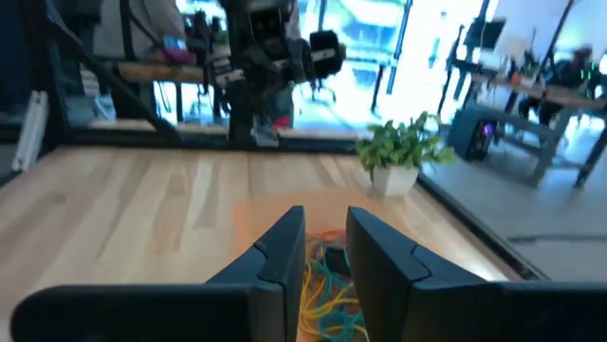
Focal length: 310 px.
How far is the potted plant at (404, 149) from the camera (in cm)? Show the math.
Actual size ≈ 12.1 cm
Endpoints: (367, 171), (428, 135)
Apparent size = √((428 - 367)² + (171 - 135)²) = 71 px
Distance from the camera = focal length · actual size / apparent size = 310 · 12.1 / 71 = 52.8 cm
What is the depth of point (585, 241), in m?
2.180
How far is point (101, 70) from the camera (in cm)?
58.2
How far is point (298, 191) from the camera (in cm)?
56.7
